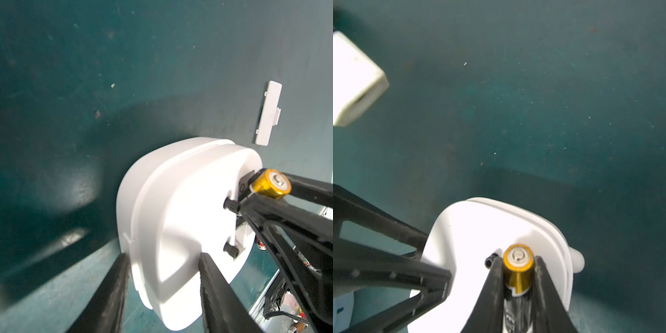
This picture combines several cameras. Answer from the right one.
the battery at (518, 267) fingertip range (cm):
2
